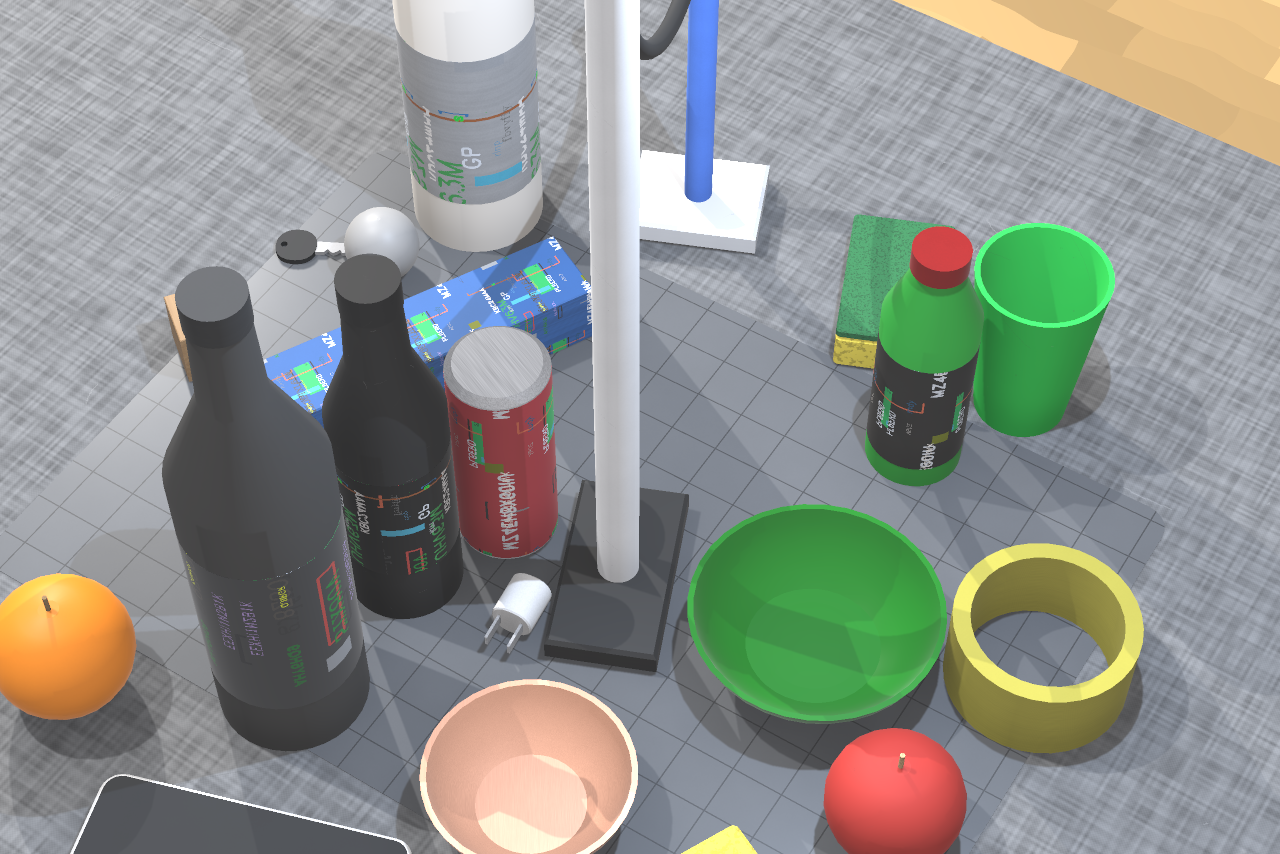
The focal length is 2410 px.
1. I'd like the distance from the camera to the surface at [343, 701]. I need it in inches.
It's about 46.5 in away.
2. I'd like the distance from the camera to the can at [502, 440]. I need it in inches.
Maybe 46.4 in.
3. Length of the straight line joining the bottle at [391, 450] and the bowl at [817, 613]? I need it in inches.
The distance is about 9.8 in.
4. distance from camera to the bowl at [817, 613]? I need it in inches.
Somewhere near 48.8 in.
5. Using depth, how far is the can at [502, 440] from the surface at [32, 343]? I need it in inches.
About 13.0 in apart.
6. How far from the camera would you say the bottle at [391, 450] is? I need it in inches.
It's about 44.5 in away.
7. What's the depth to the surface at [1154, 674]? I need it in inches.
Maybe 48.1 in.
